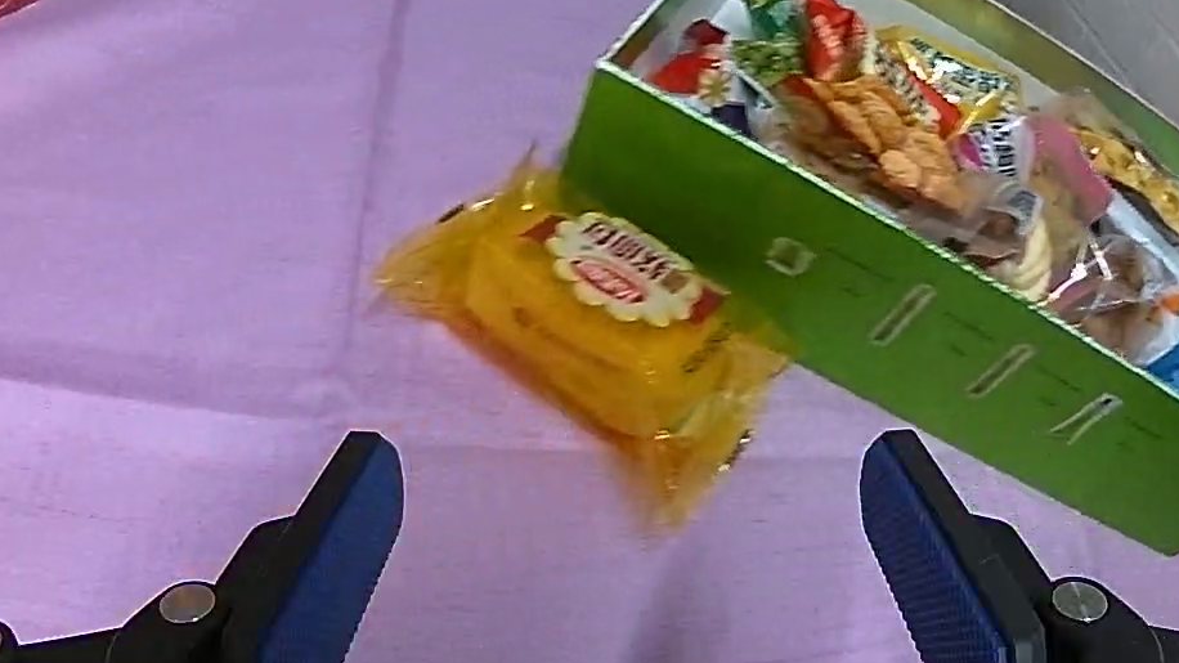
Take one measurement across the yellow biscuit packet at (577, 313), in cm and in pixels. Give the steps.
True span ~ 9.9 cm
Edges: (457, 209), (738, 453)
Span in pixels = sqrt((738 - 457)**2 + (453 - 209)**2) = 372 px
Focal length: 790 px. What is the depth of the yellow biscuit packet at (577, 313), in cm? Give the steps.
Distance = focal length * true span / span in pixels = 790 * 9.9 / 372 = 21.0 cm
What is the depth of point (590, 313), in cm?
19.2
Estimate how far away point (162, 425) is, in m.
0.174
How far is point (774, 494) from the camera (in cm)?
21.9
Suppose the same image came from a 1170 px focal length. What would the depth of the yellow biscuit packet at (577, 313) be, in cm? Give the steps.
Distance = focal length * true span / span in pixels = 1170 * 9.9 / 372 = 31.1 cm
